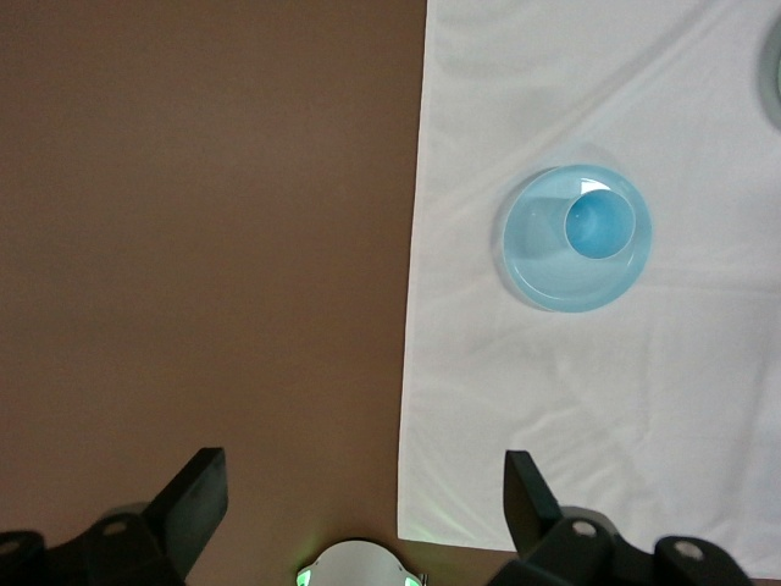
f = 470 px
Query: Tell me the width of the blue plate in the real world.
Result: 18.5 cm
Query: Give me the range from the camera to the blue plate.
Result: 60.7 cm
